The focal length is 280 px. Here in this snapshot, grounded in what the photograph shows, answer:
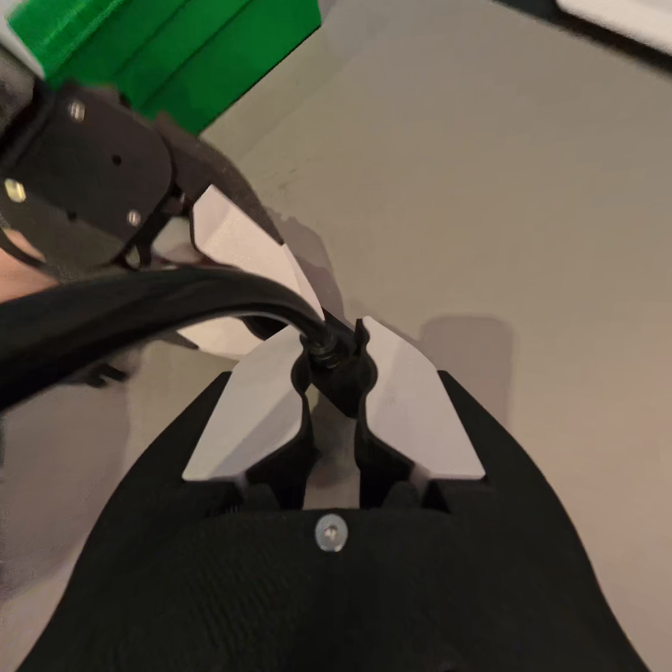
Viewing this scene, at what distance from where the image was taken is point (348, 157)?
0.756 ft

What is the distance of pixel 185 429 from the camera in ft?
0.24

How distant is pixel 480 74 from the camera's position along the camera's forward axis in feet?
0.69

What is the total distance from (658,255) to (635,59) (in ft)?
0.45

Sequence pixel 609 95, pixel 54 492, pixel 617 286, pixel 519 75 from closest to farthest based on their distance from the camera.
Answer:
pixel 617 286 → pixel 609 95 → pixel 519 75 → pixel 54 492

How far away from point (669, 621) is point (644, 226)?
0.587ft

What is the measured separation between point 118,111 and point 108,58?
0.20 meters

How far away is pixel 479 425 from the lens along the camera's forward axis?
0.247 feet

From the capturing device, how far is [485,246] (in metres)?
0.17

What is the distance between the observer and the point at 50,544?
0.705ft

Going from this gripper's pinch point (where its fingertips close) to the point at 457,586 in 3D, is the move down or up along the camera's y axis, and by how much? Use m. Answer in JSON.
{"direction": "down", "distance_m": 0.045}

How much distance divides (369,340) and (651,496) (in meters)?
0.14

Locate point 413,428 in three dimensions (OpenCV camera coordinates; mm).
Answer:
(20, 24, 74)

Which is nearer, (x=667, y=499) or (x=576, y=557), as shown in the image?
(x=576, y=557)

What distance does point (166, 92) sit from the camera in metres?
0.26

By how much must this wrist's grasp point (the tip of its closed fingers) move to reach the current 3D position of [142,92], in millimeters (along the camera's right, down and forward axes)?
(-174, -214, 110)

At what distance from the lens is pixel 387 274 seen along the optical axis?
192 mm

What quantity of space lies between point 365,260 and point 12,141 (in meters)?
0.17

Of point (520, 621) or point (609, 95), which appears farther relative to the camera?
point (609, 95)

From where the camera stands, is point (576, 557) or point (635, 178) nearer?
point (576, 557)

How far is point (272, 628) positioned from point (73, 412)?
1.003 ft

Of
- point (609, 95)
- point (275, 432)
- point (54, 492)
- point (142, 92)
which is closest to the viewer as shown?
point (275, 432)

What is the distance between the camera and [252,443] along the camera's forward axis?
0.231ft

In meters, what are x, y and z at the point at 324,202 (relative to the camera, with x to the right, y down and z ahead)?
(-0.009, -0.107, 0.226)

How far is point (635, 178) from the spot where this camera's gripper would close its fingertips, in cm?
18.9

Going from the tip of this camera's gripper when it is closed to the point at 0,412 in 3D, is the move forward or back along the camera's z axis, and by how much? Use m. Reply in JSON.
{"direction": "back", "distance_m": 0.112}

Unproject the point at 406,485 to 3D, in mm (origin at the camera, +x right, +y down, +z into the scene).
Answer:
(15, 32, 61)
